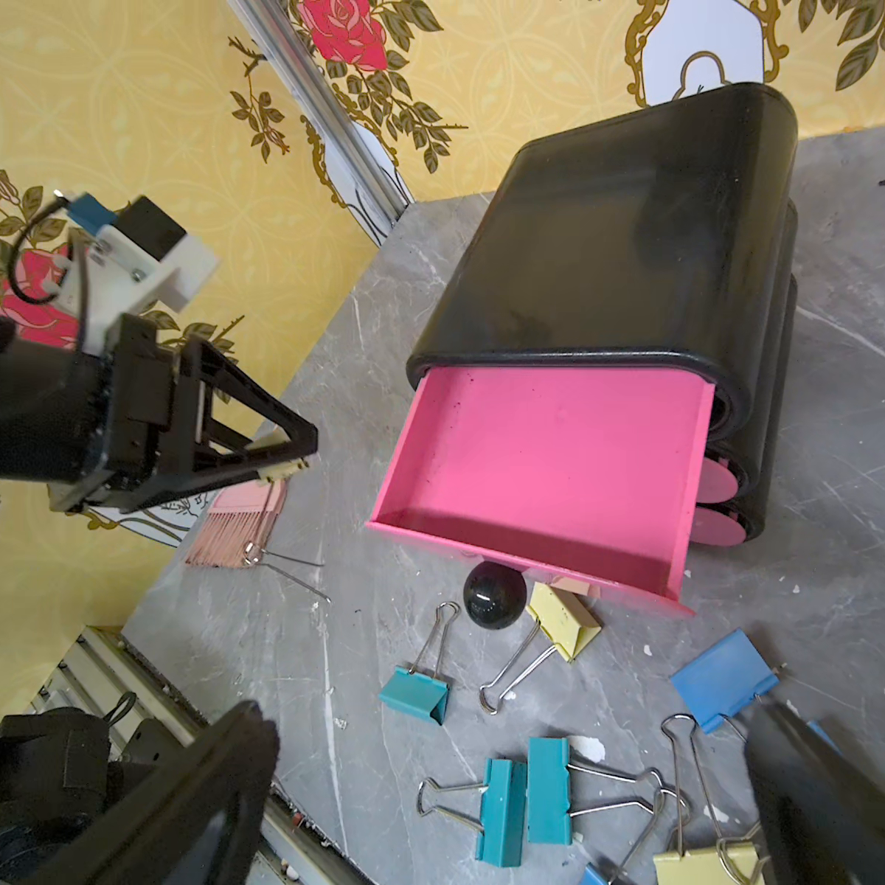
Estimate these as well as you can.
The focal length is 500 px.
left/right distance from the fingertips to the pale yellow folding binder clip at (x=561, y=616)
4.0 cm to the right.
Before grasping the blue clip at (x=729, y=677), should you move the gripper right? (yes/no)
Yes.
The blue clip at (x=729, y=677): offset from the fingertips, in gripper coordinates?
12.9 cm to the right; 15.0 cm down; 13.8 cm forward.
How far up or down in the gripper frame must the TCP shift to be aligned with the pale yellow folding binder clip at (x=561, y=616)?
16.3 cm down.
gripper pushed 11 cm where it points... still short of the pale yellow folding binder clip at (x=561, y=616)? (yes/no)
Yes.
